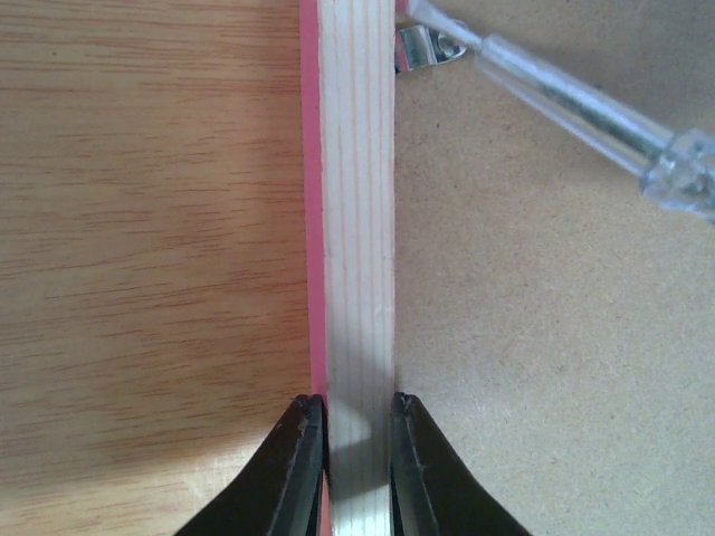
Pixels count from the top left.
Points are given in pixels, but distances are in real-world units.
Determine the distance from pixel (317, 221) to pixel (200, 222). Roughly is fine. Don't use digits. One inch
Give the depth of pixel (200, 222) relative to the camera. Roughly is fine. Don't use digits. Four inches
depth from camera for pixel (705, 331)
Roughly is fine. Don't use digits. Five inches
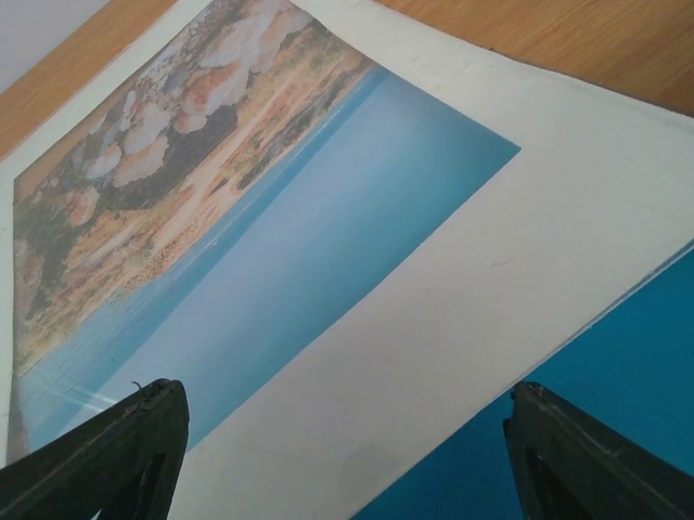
Determine the distance from pixel (387, 495) to pixel (642, 80). Roughly is fine. Don't use digits. Seven inches
Give the depth of pixel (642, 80) relative to the camera. Roughly is fine. Don't use digits. Six inches
depth from camera for pixel (450, 191)
Roughly is fine. Don't use digits. Seven inches
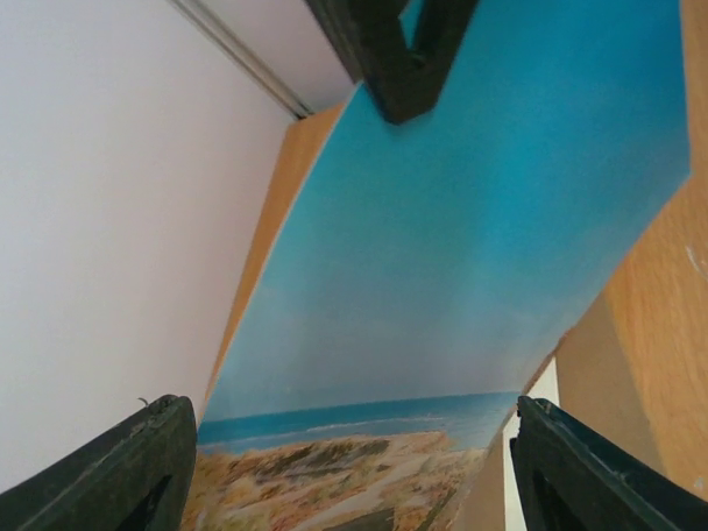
Determine the distance from pixel (103, 105) to pixel (359, 404). Roughly is fine. Don't use digits. Twenty-four inches
Give the depth of pixel (359, 404) relative to the camera. Roughly is fine. Don't use digits. Seven inches
depth from camera for pixel (372, 461)
Roughly is fine. Don't use digits. Eight inches
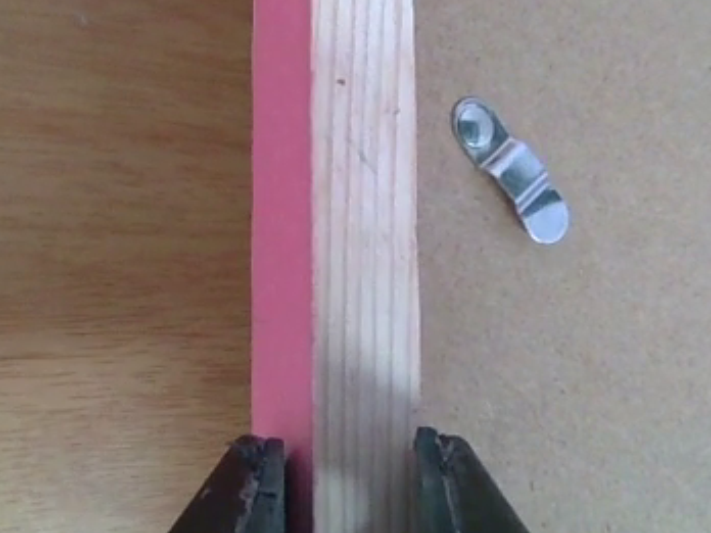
Determine the distance from pixel (393, 227) to pixel (558, 382). Roughly is fine. Don't use digits. Four inches
Give the depth of pixel (246, 115) relative to the camera. Roughly is fine. Don't use digits. Seven inches
depth from camera for pixel (393, 227)
Roughly is fine. Don't use digits. Three inches
